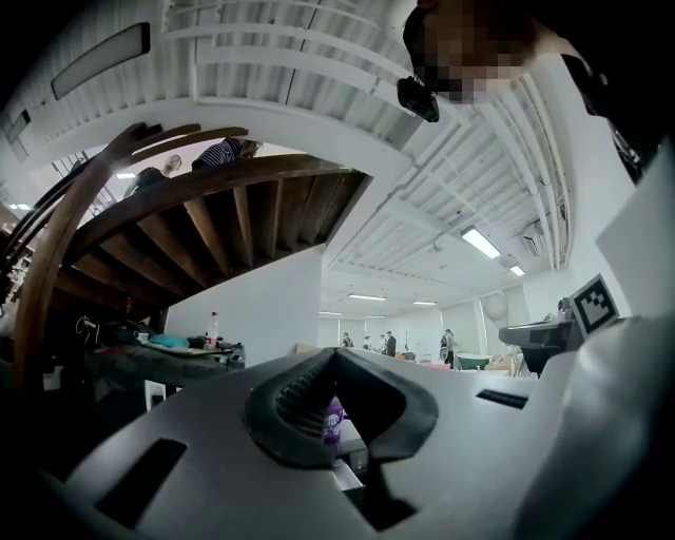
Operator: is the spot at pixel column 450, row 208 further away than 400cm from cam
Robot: Nope
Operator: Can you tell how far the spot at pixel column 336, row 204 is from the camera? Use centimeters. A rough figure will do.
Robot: 163
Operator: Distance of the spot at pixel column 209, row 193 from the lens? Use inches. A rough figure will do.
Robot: 25
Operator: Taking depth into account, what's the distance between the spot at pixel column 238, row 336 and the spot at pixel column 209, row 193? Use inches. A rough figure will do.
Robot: 57
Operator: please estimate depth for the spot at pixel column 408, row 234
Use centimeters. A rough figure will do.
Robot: 218
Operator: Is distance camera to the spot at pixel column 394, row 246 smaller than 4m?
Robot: Yep
